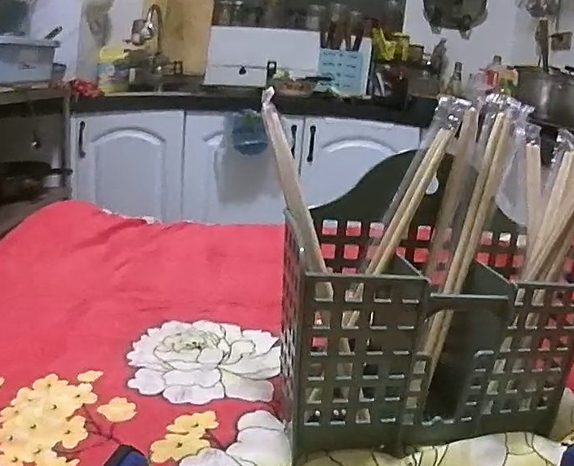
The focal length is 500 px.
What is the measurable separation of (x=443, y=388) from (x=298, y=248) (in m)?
0.124

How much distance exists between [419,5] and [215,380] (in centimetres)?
221.8

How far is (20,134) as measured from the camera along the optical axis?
64.62 inches

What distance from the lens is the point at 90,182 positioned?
172.9 centimetres

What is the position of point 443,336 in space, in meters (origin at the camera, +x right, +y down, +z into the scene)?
(0.087, 0.056, 0.265)

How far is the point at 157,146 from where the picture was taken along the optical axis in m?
1.705

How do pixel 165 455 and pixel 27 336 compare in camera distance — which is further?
pixel 27 336

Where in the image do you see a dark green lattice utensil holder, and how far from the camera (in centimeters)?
(365, 361), 24.3 centimeters

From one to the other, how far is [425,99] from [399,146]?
0.337 meters

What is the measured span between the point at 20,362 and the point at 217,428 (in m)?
0.159

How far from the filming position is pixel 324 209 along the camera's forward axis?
29.2 centimetres

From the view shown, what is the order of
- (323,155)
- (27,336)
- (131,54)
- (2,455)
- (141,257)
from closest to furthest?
(2,455) < (27,336) < (141,257) < (323,155) < (131,54)

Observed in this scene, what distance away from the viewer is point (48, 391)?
28.4 centimetres

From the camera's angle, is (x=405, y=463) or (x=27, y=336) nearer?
(x=405, y=463)

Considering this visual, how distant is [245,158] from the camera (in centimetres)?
172.7

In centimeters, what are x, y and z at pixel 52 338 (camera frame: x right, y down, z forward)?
(-18.0, 7.3, 34.8)

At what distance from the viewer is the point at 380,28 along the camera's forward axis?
2.101 meters

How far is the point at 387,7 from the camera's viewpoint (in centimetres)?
215.5
